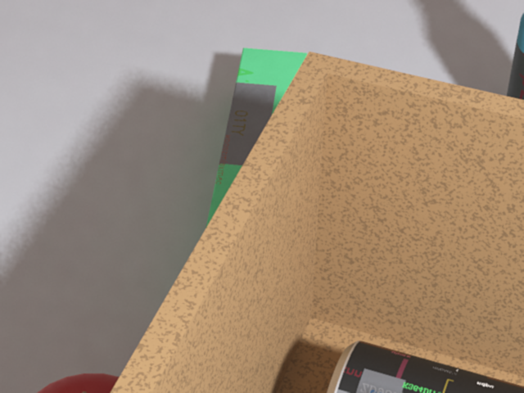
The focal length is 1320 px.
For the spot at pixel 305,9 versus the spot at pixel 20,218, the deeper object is the spot at pixel 305,9.
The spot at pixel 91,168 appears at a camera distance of 82.7 cm.
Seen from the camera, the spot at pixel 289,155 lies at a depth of 58.8 cm.
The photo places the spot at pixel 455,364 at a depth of 70.9 cm.
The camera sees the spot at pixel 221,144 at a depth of 84.7 cm.
